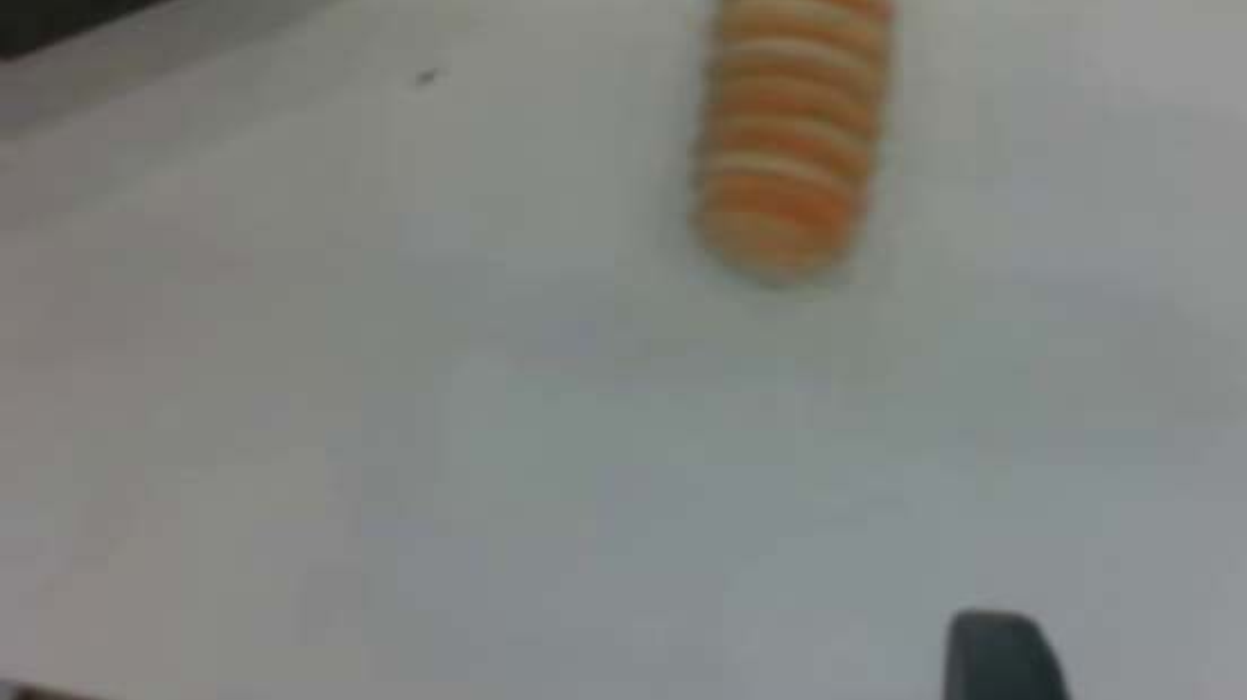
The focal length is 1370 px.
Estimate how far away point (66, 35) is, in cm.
53.3
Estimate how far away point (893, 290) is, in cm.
47.3
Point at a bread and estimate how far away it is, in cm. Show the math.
Position in the image: (789, 84)
Opposite edges: (704, 76), (884, 100)
Apparent span = sqrt((884 - 704)^2 + (100 - 76)^2) = 182 px
Real span: about 6.2 cm
Distance = focal length * real span / apparent span = 1370 * 6.2 / 182 = 46.7 cm
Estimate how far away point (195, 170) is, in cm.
51.0
